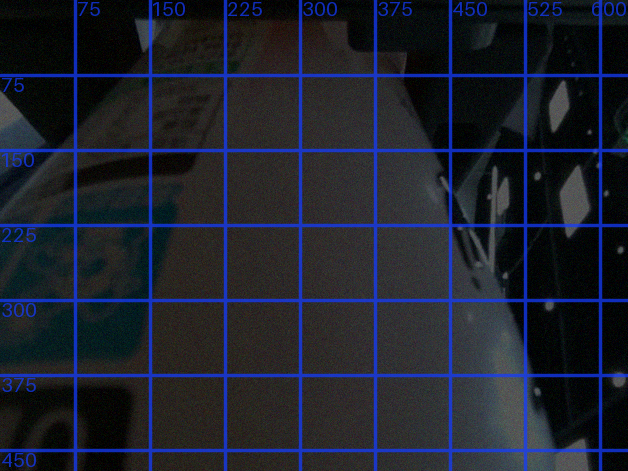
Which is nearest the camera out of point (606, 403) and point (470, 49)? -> point (470, 49)
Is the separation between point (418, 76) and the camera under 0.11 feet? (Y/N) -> N
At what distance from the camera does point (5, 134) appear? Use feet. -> 0.5 feet
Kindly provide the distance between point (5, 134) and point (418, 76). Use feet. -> 0.5 feet
